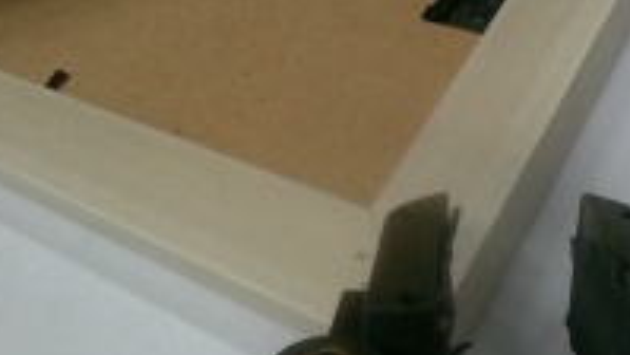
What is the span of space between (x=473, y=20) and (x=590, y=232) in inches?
3.19

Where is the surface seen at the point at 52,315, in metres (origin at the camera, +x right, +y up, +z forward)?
(-0.057, -0.031, 0.166)

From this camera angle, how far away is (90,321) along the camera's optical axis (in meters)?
0.16

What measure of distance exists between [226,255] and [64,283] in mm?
64

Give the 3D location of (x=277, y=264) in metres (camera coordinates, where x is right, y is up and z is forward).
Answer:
(-0.006, -0.014, 0.116)

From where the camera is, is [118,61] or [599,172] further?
[118,61]

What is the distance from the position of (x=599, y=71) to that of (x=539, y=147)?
0.03 m

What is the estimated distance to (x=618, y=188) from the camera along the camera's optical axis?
128mm

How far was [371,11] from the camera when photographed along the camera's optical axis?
169mm

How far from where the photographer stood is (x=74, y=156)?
16.0cm

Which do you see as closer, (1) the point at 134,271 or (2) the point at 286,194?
(2) the point at 286,194

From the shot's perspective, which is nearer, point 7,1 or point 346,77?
point 346,77

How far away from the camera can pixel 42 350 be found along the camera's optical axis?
6.34 inches

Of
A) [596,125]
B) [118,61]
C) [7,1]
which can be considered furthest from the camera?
[7,1]

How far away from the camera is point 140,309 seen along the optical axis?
0.16 meters

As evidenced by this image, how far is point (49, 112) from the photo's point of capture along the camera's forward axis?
176 mm

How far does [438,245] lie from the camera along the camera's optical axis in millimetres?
84

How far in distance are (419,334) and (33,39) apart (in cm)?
17.2

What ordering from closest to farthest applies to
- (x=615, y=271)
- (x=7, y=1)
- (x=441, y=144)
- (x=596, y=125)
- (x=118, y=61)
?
(x=615, y=271) < (x=441, y=144) < (x=596, y=125) < (x=118, y=61) < (x=7, y=1)

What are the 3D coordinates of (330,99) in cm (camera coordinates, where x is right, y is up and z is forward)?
(0.4, 1.7, 15.5)

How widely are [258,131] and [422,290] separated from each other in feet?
0.30

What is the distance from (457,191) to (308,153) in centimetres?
4.3

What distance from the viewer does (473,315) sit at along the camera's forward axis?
0.12 metres
